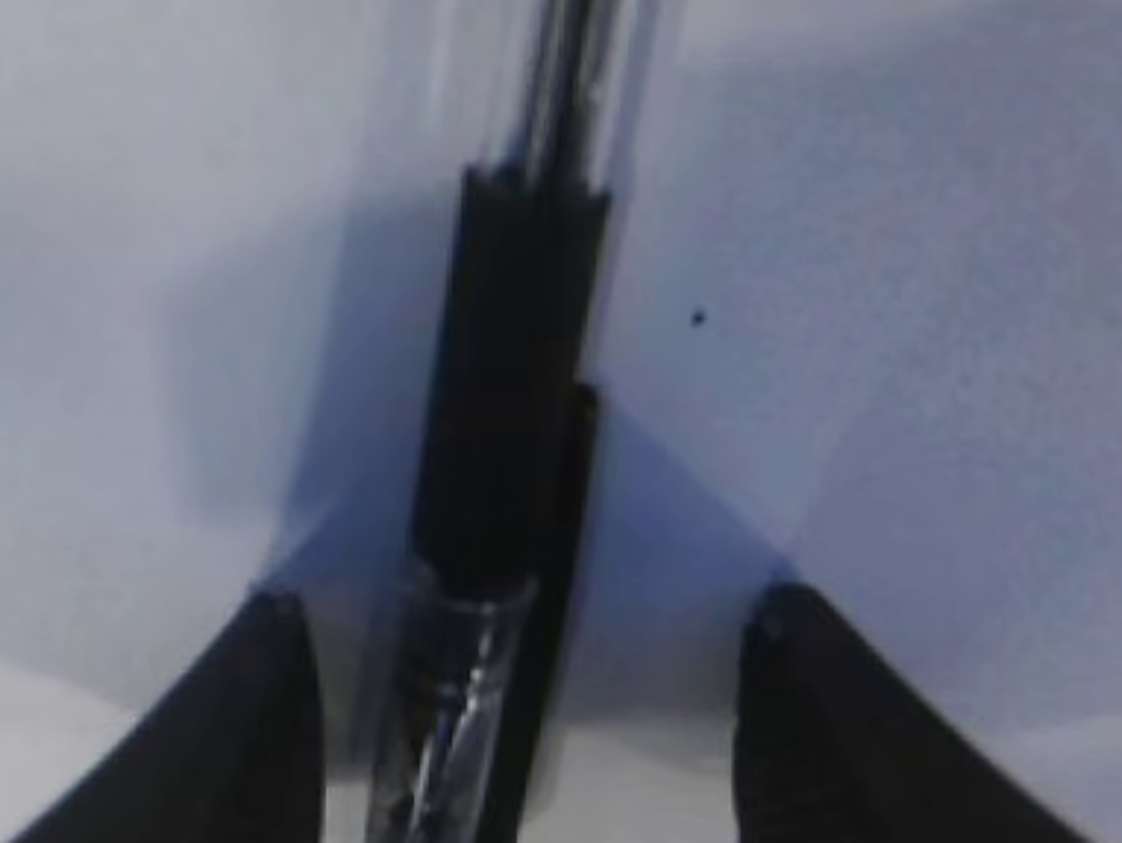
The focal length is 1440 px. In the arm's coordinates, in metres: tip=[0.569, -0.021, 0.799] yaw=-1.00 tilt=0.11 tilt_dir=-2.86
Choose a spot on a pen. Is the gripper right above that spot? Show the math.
Pen: at (536, 210)
Spot straight below the gripper: (518, 635)
Error right in the image ≈ 0.000 m
Error up in the image ≈ 0.041 m
Image right, in the arm's axes = (cos(yaw), sin(yaw)) = (cos(-1.00), sin(-1.00)) = (0.540, -0.841)
Image up, in the arm's axes = (-sin(yaw), cos(yaw)) = (0.841, 0.540)
Move = error right * image right + error up * image up = 0.000 * (0.540, -0.841) + 0.041 * (0.841, 0.540) = (0.034, 0.022) m
Goal = tip + move = (0.569, -0.021) + (0.034, 0.022) = (0.603, 0.001) m
Length of the move = sqrt(0.034^2 + 0.022^2) = 0.040 m
Lined up (within 0.02 m)? 0.040 >= 0.02, so no
